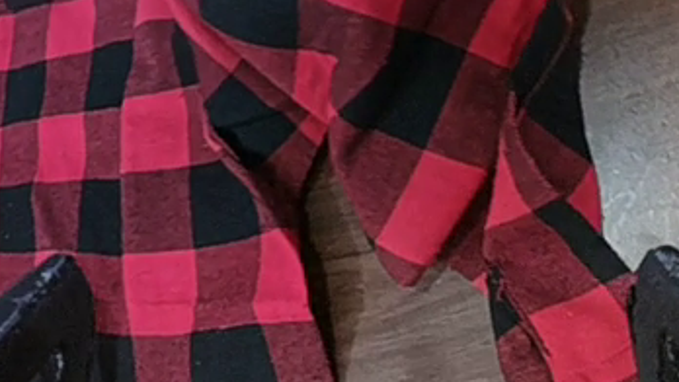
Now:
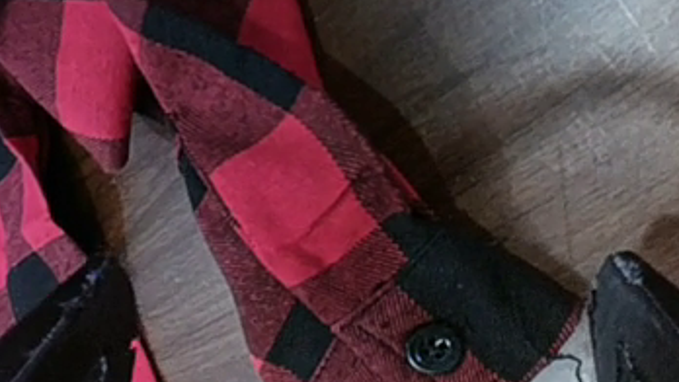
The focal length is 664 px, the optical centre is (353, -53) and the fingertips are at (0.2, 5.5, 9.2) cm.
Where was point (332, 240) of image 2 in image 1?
[610, 373]
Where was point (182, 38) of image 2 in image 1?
[559, 222]
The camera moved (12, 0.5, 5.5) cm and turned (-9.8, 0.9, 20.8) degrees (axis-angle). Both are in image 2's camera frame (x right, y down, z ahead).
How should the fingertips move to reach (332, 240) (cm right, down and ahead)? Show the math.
In image 1: (610, 373)
Lens distortion: too large to triangulate
Depth ~ 13.2 cm
Right of the camera ~ -0.4 cm
Down from the camera ~ 6.3 cm
Offset = (right, down, depth) - fingertips = (-0.4, 6.3, 13.2) - (0.2, 5.5, 9.2) = (-0.6, 0.8, 4.0) cm
Would closing now pinch that exact spot? no
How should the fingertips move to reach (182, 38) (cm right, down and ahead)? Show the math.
In image 1: (559, 222)
Lens distortion: too large to triangulate
Depth ~ 14.3 cm
Right of the camera = (x - centre x) * depth / focal length = (182 - 353) * 14.3 / 664 = -3.7 cm
Down from the camera = (y - centre y) * depth / focal length = (38 - (-53)) * 14.3 / 664 = 2.0 cm
Offset = (right, down, depth) - fingertips = (-3.7, 2.0, 14.3) - (0.2, 5.5, 9.2) = (-3.9, -3.5, 5.1) cm
Would closing now pinch that exact spot? no
